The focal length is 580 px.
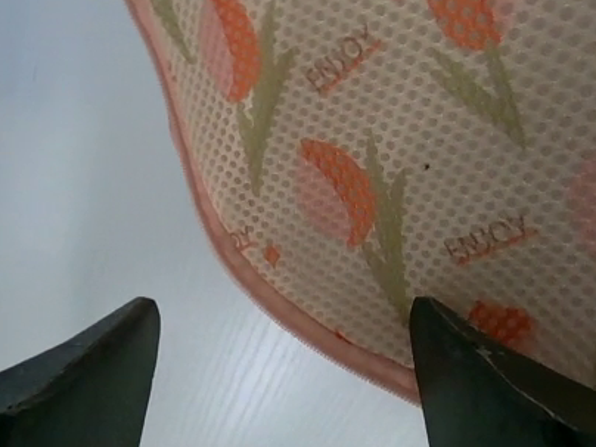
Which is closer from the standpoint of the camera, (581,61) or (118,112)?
(581,61)

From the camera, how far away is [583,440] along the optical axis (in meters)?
0.063

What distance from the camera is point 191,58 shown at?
0.176 meters

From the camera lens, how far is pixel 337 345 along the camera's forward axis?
0.561 ft

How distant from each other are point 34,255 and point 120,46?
156 mm

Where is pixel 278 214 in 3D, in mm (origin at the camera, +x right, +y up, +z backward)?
(-6, 3, -170)

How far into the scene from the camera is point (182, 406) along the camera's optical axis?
0.263 metres

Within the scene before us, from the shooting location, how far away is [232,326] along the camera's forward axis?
0.225 m

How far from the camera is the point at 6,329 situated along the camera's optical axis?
15.32 inches

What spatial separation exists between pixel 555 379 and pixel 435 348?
0.035 metres

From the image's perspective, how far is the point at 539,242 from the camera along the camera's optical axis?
0.127 m

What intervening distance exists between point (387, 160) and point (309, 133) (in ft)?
0.079

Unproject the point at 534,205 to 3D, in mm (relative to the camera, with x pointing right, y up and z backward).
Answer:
(52, 4, -126)

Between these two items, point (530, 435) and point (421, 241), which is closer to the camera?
point (530, 435)

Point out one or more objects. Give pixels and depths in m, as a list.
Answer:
- bag [490,93]: 0.126 m

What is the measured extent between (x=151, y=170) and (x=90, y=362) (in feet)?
0.486

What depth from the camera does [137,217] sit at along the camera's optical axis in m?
0.251

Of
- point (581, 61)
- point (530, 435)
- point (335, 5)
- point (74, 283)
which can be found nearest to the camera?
point (530, 435)
